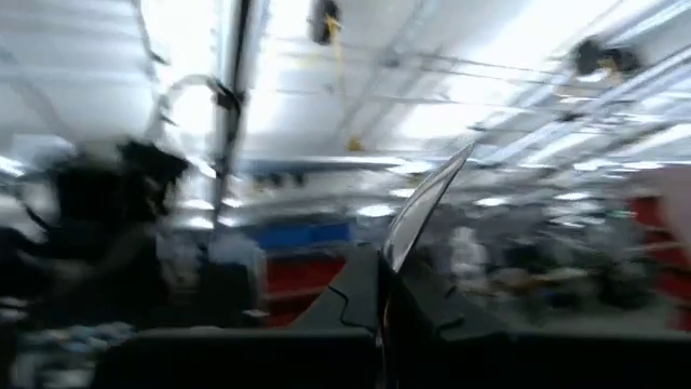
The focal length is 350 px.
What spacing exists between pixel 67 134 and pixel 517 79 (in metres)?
4.514

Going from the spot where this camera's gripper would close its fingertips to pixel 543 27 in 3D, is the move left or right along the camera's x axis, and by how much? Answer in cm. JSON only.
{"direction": "right", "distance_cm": 172.4}

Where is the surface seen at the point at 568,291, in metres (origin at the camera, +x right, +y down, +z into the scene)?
(3.298, 1.430, 5.129)

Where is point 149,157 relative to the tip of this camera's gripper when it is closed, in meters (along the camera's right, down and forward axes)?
(-0.200, -0.055, 0.220)

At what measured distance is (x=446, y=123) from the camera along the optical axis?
14.163 feet

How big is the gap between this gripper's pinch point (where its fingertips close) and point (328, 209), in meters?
5.000

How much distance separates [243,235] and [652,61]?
16.018ft

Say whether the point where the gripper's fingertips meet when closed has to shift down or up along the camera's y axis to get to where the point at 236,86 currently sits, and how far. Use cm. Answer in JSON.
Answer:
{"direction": "up", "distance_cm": 61.1}

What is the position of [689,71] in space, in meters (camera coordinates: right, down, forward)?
(3.213, -1.159, 3.236)

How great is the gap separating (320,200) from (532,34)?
10.767 feet

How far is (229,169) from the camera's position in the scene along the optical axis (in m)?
2.911

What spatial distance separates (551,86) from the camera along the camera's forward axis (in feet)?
12.494

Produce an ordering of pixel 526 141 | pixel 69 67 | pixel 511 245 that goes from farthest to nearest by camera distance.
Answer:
pixel 511 245, pixel 526 141, pixel 69 67

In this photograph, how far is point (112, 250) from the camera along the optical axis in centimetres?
24.9

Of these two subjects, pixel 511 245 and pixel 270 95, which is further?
pixel 511 245

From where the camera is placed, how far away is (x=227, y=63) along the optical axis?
1.732 metres

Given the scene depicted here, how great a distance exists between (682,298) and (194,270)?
384.0 cm

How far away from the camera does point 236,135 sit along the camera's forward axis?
2392 millimetres

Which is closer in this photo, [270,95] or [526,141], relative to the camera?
[270,95]

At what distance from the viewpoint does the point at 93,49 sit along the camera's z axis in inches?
95.33

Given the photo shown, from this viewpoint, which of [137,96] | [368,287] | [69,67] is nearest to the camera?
[368,287]

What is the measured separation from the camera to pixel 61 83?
8.705 feet

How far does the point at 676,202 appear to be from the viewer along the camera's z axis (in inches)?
111.72

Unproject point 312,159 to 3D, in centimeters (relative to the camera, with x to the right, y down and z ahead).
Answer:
(-44.3, -45.7, 443.2)

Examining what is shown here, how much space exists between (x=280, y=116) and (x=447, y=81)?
69.20 inches

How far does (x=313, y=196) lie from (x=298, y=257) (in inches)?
56.62
